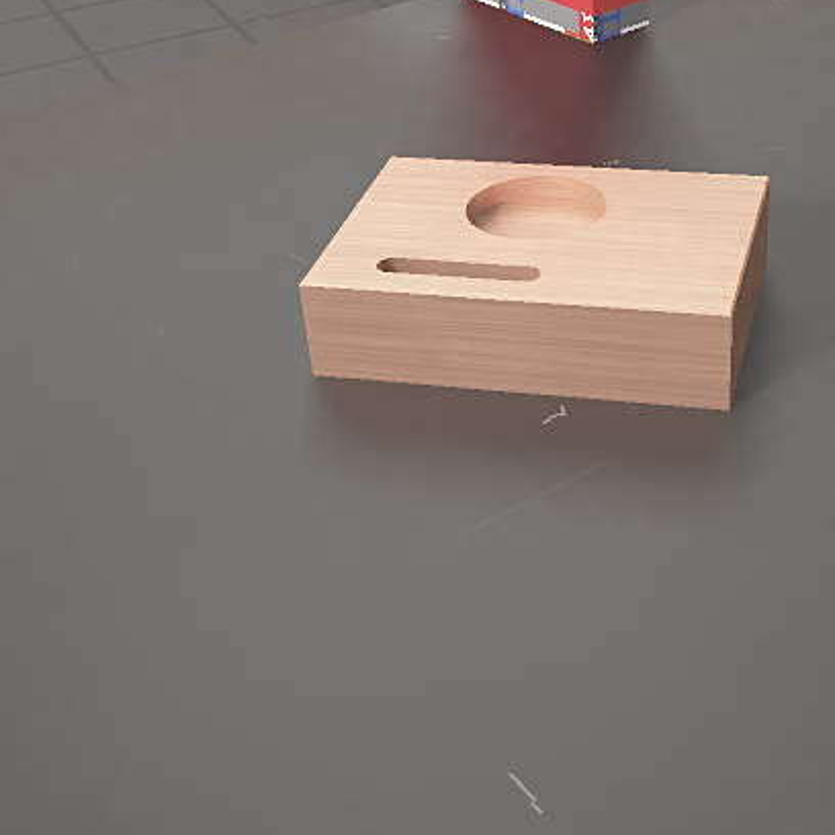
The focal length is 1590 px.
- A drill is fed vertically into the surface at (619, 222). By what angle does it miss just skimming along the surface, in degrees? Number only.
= 89
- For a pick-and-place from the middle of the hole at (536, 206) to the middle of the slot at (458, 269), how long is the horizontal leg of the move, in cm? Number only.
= 3.2
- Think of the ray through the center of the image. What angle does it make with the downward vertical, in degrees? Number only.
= 57
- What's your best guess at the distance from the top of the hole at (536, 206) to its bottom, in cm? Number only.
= 0.5
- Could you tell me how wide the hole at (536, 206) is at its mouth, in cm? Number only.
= 3.1
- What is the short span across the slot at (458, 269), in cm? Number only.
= 0.6
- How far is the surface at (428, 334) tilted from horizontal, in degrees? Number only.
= 90
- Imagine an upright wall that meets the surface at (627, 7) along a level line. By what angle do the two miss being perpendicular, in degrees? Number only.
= 90
